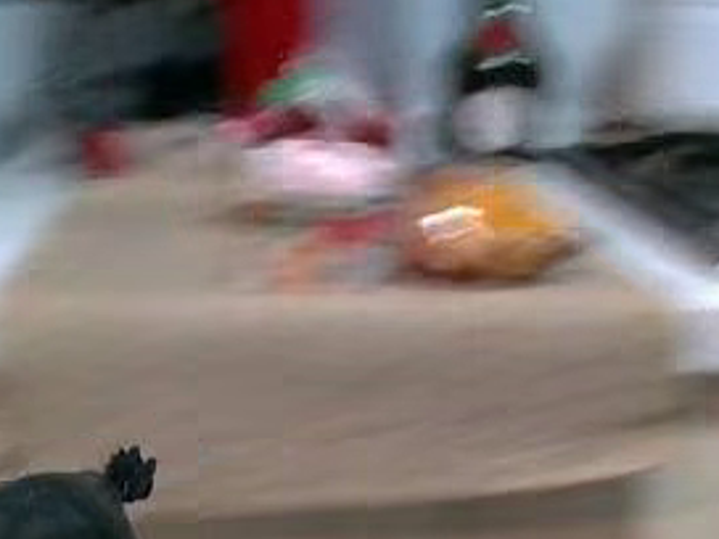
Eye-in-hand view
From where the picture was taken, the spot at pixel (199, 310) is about 501 mm away.
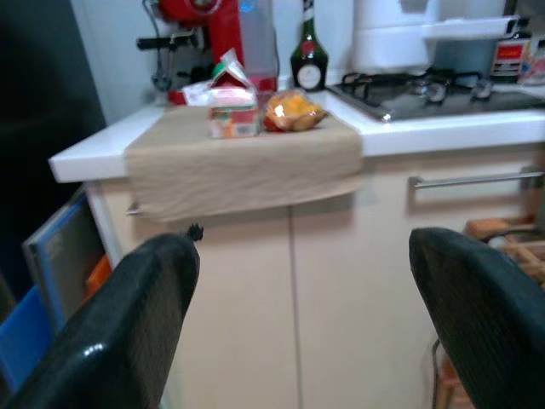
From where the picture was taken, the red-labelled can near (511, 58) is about 793 mm away.
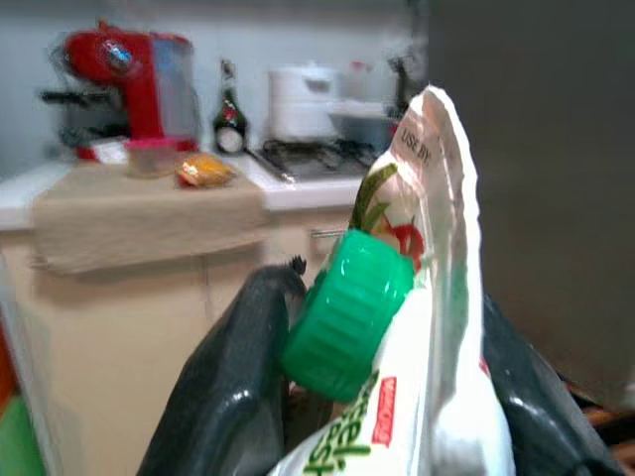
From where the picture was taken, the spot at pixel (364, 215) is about 100 mm away.
